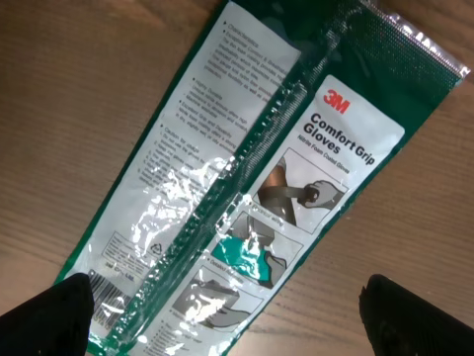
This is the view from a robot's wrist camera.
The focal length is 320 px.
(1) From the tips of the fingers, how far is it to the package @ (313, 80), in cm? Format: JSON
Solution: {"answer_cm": 14.2}
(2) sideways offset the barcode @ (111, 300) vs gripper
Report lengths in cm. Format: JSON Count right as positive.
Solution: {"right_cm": -8.5}
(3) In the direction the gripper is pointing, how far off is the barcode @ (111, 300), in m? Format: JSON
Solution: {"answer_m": 0.105}
